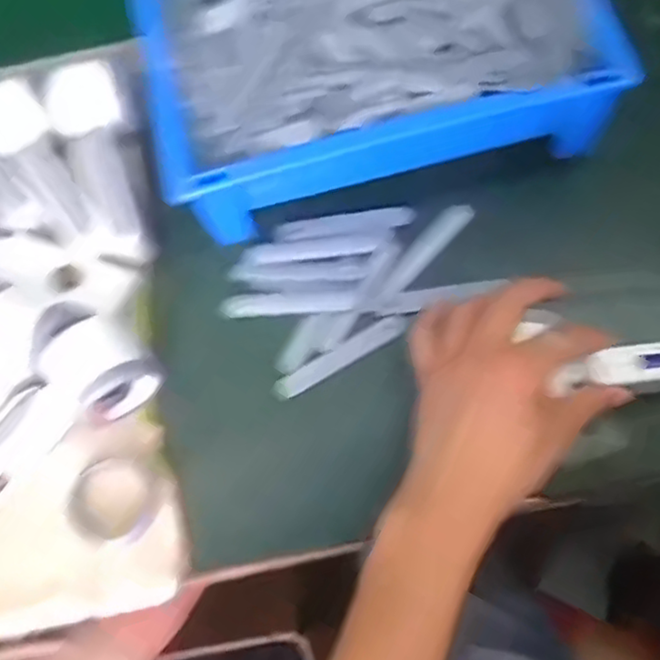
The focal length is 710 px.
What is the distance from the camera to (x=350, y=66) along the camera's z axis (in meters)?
0.475

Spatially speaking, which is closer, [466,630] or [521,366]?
[521,366]

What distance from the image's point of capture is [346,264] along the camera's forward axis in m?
0.508

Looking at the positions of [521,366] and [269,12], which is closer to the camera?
[521,366]

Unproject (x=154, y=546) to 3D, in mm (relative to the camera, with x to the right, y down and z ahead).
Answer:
(-111, 137, 448)

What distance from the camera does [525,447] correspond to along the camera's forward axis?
1.226ft

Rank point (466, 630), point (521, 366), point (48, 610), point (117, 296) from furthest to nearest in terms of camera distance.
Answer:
point (466, 630) > point (117, 296) > point (48, 610) > point (521, 366)

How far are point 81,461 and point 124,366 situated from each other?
72 millimetres

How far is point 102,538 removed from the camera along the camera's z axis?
1.484ft

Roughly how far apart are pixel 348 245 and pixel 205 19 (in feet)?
0.607

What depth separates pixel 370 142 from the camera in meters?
0.462

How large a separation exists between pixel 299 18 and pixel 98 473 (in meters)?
0.333

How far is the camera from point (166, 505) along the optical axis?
45.8 centimetres

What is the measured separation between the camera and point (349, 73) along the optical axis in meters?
0.473

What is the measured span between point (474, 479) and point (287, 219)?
246 millimetres

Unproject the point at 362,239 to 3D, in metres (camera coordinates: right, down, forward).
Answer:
(0.024, -0.066, 0.515)

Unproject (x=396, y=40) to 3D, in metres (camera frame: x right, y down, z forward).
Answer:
(0.045, -0.197, 0.480)

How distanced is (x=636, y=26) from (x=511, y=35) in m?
0.168

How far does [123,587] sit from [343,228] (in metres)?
0.288

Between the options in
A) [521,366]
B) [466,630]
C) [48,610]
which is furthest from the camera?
[466,630]

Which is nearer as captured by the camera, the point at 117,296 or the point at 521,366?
the point at 521,366

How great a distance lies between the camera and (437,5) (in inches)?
18.88

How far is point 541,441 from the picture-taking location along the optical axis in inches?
14.84
